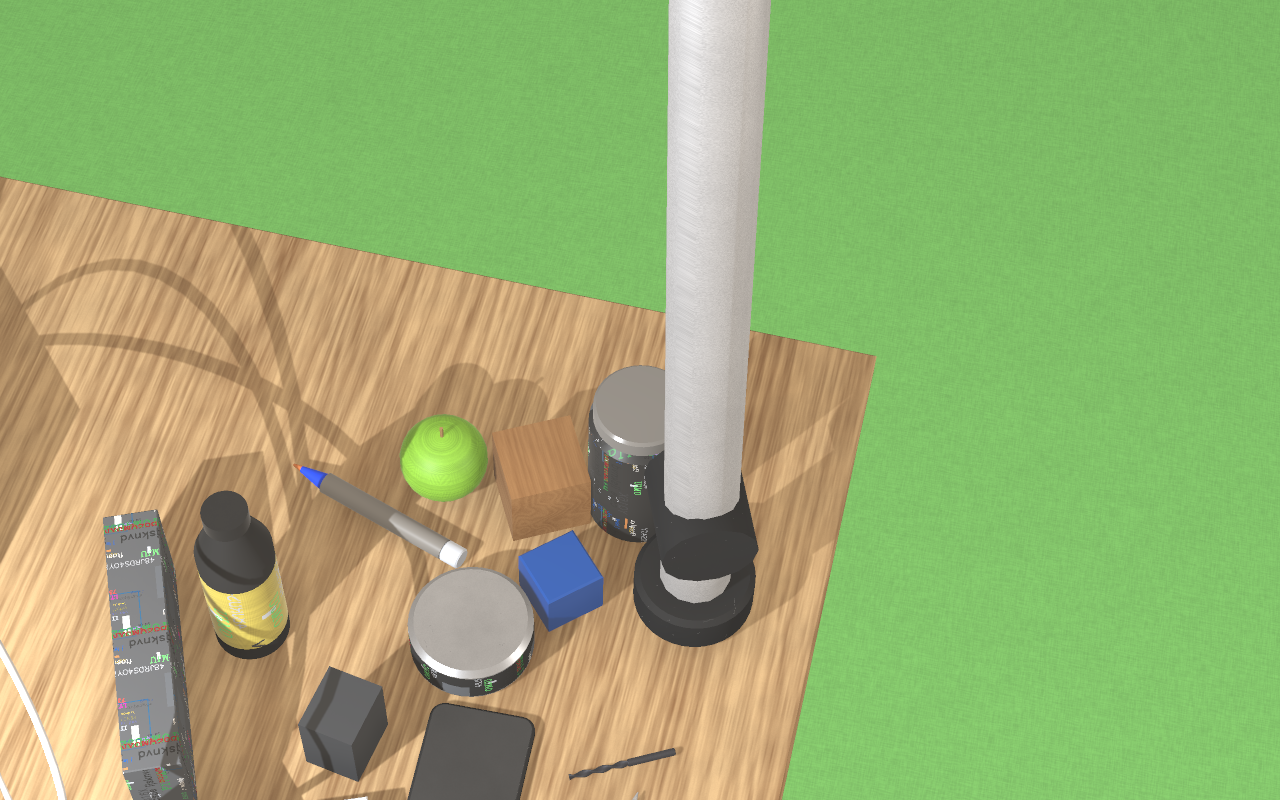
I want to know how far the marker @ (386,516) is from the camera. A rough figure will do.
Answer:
1.6 m
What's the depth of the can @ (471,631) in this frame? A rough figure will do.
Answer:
1.5 m
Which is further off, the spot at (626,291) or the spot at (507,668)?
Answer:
the spot at (626,291)
